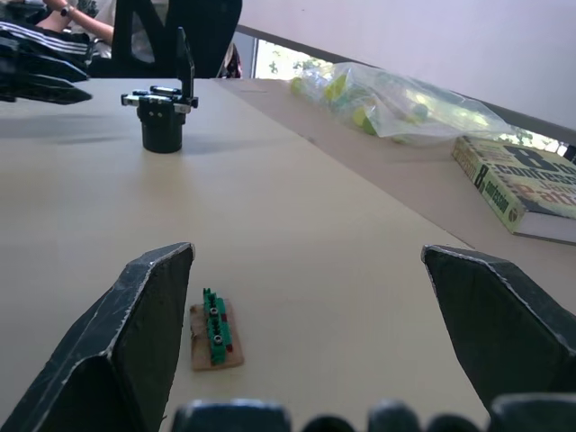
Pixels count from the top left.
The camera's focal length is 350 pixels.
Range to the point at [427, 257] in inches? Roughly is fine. 4
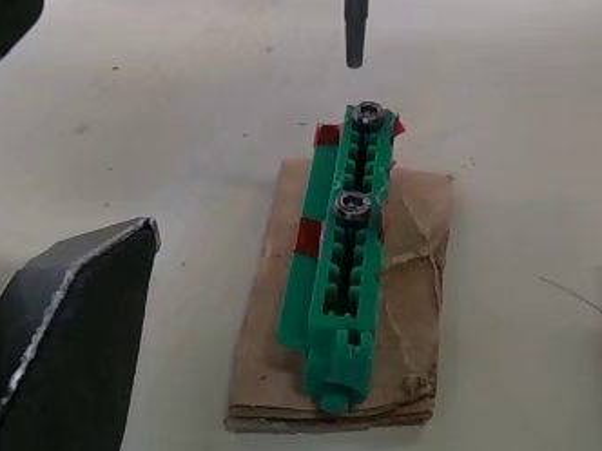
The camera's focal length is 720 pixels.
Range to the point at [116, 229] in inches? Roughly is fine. 4
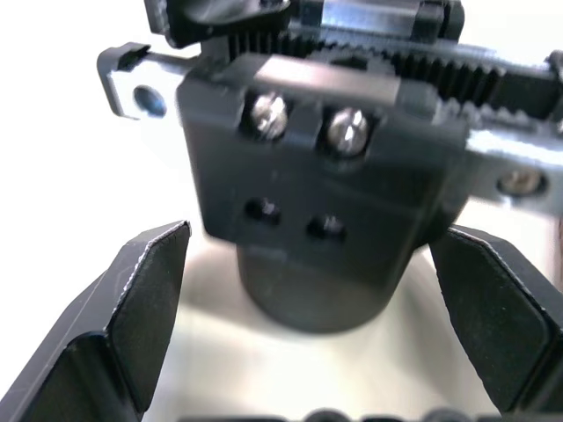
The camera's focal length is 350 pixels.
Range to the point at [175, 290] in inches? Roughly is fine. 3
